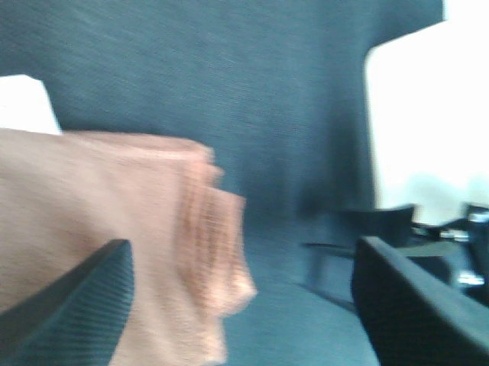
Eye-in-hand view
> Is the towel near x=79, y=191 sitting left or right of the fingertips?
Left.
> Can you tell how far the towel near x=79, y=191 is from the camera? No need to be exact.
180 mm.
